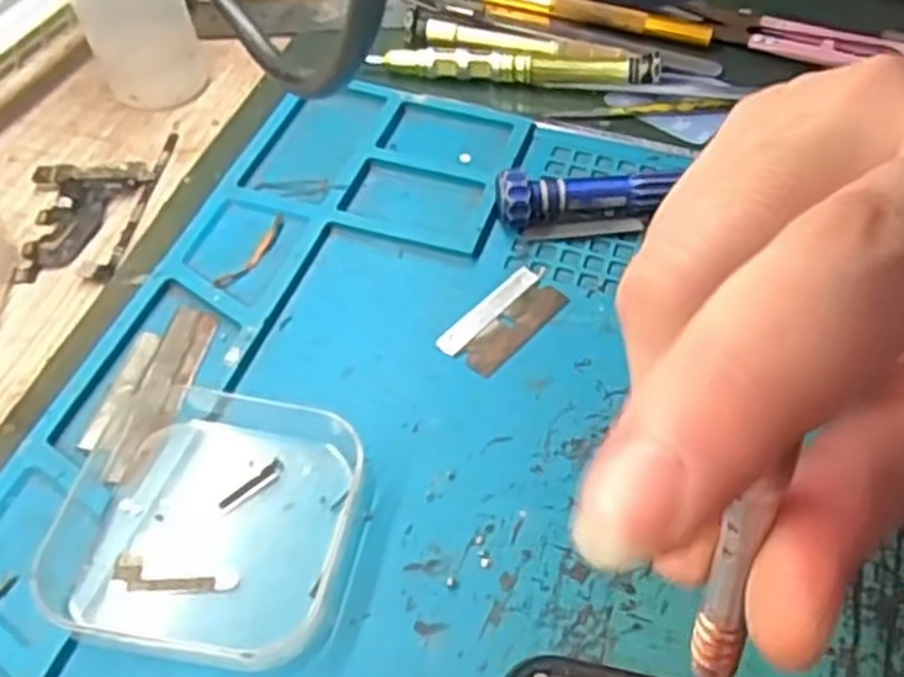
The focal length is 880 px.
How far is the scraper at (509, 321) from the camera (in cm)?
26.1
